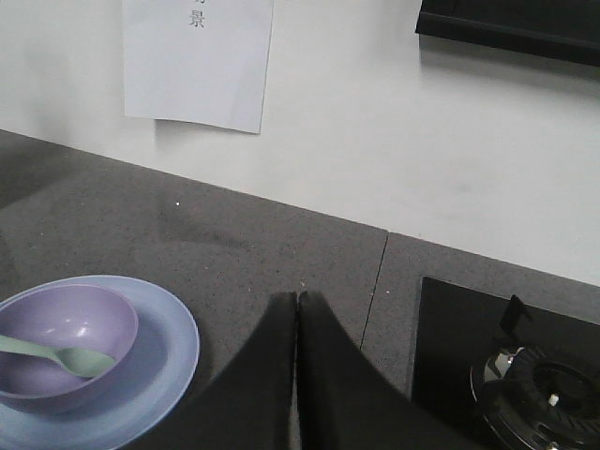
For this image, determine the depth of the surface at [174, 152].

78.7 cm.

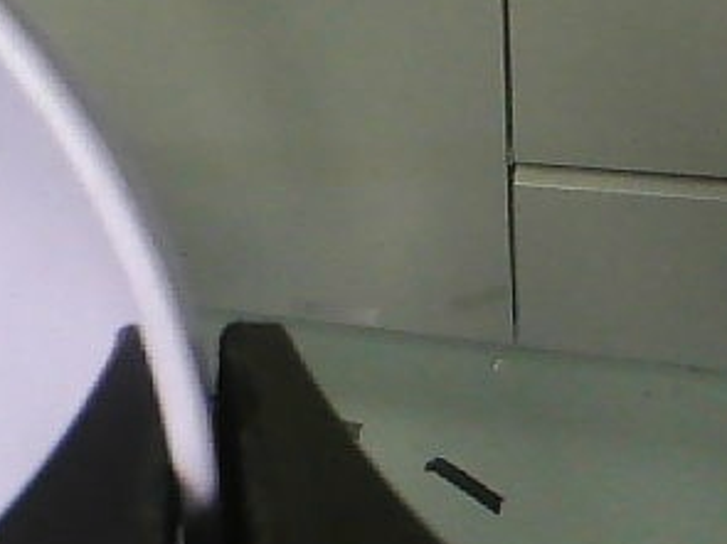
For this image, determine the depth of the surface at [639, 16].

71.3 cm.

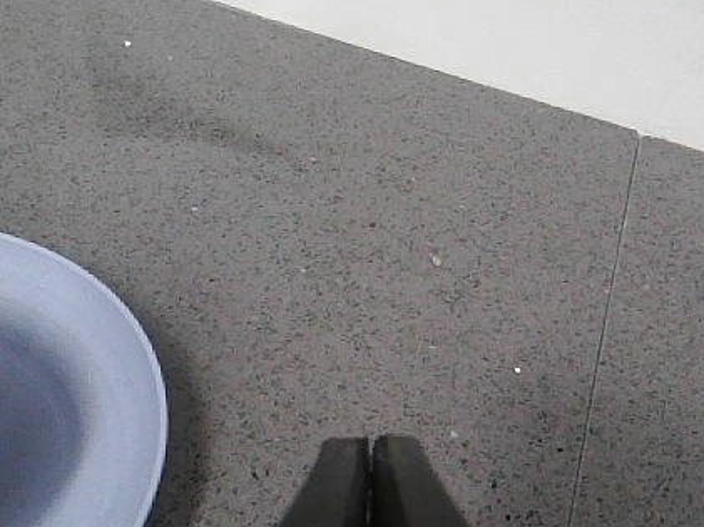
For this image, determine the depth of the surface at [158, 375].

31.0 cm.

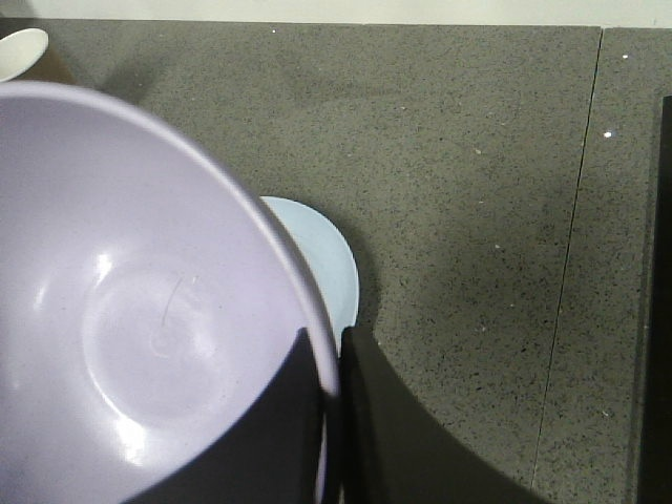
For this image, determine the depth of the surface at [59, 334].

16.0 cm.

